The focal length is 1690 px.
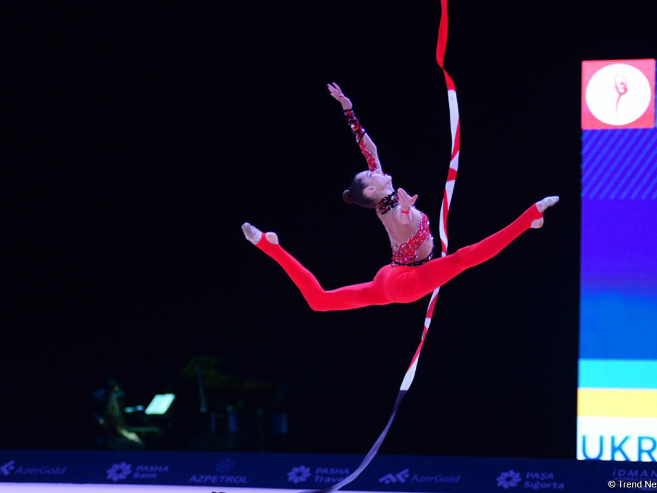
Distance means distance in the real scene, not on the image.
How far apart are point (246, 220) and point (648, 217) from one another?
3356 millimetres

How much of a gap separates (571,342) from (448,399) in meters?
1.06

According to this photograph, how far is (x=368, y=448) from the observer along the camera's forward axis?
12858 mm

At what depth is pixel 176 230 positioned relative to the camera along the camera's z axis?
13818mm

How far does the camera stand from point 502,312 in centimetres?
1264

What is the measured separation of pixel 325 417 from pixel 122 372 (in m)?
1.83

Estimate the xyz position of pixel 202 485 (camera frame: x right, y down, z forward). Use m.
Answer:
(-0.98, 1.85, 13.07)

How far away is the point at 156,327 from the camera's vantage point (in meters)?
13.8

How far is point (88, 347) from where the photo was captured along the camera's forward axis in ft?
46.0

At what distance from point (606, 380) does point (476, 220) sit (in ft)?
5.55

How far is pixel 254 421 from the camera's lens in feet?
43.7

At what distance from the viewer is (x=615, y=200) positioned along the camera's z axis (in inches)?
475

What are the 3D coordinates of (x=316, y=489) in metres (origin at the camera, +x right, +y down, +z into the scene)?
(-0.09, 1.84, 12.76)

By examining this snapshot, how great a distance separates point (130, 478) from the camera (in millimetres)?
13273

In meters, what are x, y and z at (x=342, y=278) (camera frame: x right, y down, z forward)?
(0.11, 0.25, 13.25)

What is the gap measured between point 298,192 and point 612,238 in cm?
271

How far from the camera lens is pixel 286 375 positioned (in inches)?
523

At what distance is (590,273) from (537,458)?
140 cm
